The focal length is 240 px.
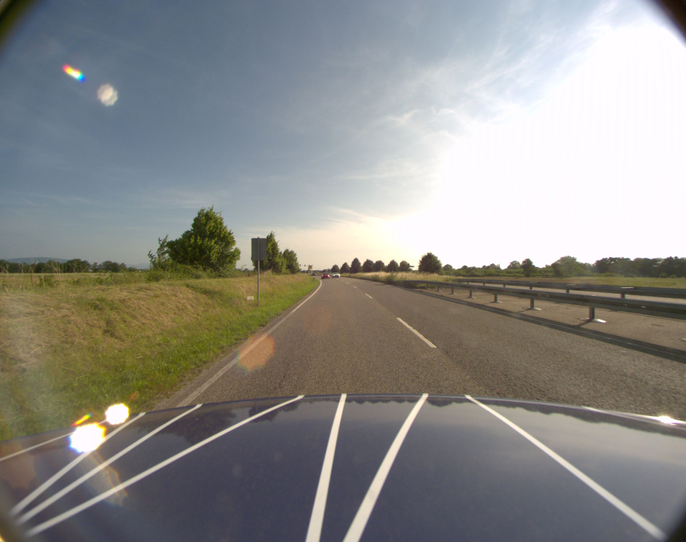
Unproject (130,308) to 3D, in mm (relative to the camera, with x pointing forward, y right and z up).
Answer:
(5737, -5082, -842)

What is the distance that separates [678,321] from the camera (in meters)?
4.58

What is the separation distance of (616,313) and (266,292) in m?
13.5

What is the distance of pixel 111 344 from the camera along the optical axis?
15.0ft

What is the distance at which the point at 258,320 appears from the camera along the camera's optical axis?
7.76 metres

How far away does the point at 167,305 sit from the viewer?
6.81 meters

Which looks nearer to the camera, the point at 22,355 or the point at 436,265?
the point at 22,355

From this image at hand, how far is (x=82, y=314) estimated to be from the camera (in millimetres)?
4745

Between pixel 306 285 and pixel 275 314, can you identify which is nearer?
pixel 275 314

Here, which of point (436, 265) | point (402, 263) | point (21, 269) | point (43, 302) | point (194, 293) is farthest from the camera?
point (402, 263)

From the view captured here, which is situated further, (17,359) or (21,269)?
(21,269)

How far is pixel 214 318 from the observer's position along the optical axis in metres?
7.30

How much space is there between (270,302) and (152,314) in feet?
18.2

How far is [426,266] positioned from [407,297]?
49455 mm

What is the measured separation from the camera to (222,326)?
274 inches

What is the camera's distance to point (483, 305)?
35.7ft

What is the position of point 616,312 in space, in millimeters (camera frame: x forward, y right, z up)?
(5581, 6303, -898)

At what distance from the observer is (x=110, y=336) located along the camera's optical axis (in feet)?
15.6

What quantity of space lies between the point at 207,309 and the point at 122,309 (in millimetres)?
2481

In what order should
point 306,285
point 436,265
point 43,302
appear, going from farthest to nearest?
point 436,265 → point 306,285 → point 43,302

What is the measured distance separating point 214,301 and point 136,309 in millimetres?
2900

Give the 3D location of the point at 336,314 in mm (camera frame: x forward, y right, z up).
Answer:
(9332, -294, -1588)

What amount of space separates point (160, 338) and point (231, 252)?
1093 cm
